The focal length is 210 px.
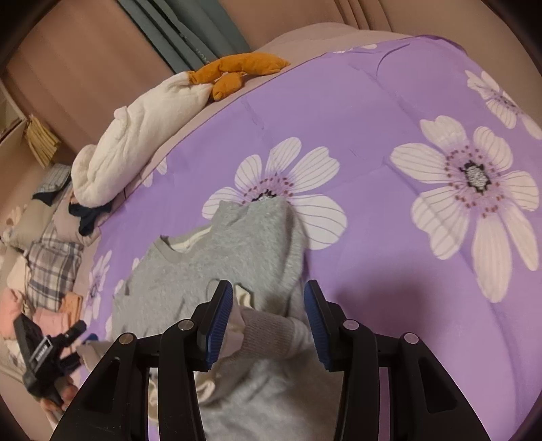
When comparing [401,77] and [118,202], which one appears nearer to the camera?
[401,77]

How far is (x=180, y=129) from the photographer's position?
0.506 m

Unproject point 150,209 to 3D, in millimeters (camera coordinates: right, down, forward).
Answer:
(-303, -60, 463)

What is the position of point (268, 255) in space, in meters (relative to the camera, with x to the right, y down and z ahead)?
(-0.002, 0.020, 0.189)

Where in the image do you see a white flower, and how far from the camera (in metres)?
(317,217), 0.233 metres

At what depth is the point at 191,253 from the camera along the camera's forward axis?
0.295 metres

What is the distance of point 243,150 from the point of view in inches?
15.07

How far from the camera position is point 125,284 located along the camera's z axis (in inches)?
13.42

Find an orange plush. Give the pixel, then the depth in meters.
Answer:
(237, 73), 0.485 meters

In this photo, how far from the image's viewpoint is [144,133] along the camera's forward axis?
0.441 metres

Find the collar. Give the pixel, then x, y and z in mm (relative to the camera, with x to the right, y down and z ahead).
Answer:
[169, 253], at (-169, 34, 320)

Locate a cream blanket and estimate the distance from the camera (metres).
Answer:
[136, 142], 0.435 metres

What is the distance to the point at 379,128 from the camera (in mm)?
257

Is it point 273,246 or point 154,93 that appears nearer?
point 273,246

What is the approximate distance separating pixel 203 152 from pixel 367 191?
1.184 feet

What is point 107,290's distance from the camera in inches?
15.60

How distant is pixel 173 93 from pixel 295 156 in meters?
0.447

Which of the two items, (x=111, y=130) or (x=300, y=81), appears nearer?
(x=300, y=81)

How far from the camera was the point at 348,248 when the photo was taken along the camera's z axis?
198 mm

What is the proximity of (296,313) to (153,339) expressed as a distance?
0.421ft

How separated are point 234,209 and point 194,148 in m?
0.252
